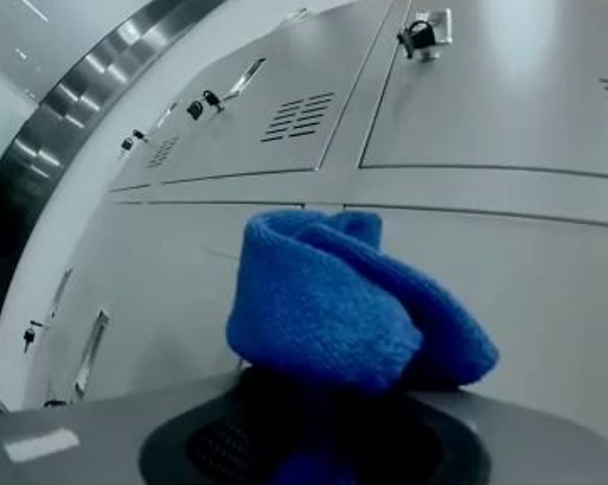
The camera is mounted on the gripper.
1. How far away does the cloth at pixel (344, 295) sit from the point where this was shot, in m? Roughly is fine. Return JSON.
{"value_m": 0.07}
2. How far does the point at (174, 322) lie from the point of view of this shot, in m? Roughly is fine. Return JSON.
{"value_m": 0.19}
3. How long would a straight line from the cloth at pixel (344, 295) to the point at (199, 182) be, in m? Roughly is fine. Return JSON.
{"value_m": 0.25}
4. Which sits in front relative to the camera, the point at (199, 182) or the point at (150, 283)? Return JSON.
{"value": "point at (150, 283)"}
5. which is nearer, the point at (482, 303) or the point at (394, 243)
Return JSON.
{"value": "point at (482, 303)"}
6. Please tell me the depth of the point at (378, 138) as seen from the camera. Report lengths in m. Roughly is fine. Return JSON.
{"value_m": 0.17}
